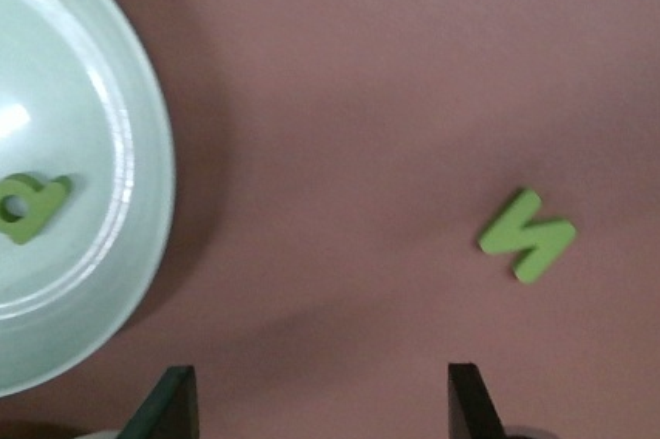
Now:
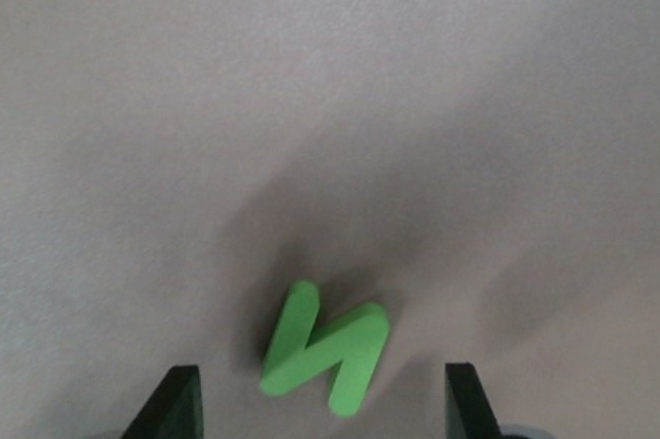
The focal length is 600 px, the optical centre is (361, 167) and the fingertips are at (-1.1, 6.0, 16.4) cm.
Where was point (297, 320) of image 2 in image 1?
[521, 208]
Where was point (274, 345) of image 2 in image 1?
[499, 220]
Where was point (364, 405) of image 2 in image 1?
[538, 279]
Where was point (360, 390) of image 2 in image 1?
[540, 269]
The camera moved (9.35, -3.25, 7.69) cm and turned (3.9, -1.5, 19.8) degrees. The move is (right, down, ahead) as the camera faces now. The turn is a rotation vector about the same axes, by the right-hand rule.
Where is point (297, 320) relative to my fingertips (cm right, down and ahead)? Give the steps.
In image 1: (521, 208)
Lens distortion: small
With the camera's turn undone = (521, 208) rotated by (-3.9, 1.5, -19.8) degrees = (550, 189)
Disparity in x = 550 - 297 = 253 px
Pixels from centre = 550 - 361 = 189 px
Depth = (focal length * move right - pixels from centre * move ahead) / disparity = (600 * 9.35 - 189 * 7.69) / 253 = (5610 - 1453.41) / 253 = 4156.59 / 253 = 16.4 cm
Right of the camera = (x - centre x) * depth / focal length = (297 - 361) * 16.4 / 600 = -1.7 cm
Down from the camera = (y - centre y) * depth / focal length = (320 - 167) * 16.4 / 600 = 4.2 cm
From the fingertips = (right, down, depth) - fingertips = (-1.7, 4.2, 16.4) - (-1.1, 6.0, 16.4) = (-0.6, -1.8, 0.0) cm
Would closing now pinch that exact spot? maybe
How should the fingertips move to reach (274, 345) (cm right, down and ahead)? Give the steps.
In image 1: (499, 220)
Lens distortion: small
With the camera's turn undone = (499, 220) rotated by (-3.9, 1.5, -19.8) degrees = (533, 208)
Disparity in x = 533 - 274 = 259 px
Pixels from centre = 533 - 361 = 172 px
Depth = (focal length * move right - pixels from centre * move ahead) / disparity = (600 * 9.35 - 172 * 7.69) / 259 = (5610 - 1322.68) / 259 = 4287.32 / 259 = 16.6 cm
Right of the camera = (x - centre x) * depth / focal length = (274 - 361) * 16.6 / 600 = -2.4 cm
Down from the camera = (y - centre y) * depth / focal length = (345 - 167) * 16.6 / 600 = 4.9 cm
From the fingertips = (right, down, depth) - fingertips = (-2.4, 4.9, 16.6) - (-1.1, 6.0, 16.4) = (-1.3, -1.1, 0.2) cm
Would closing now pinch that exact spot? maybe
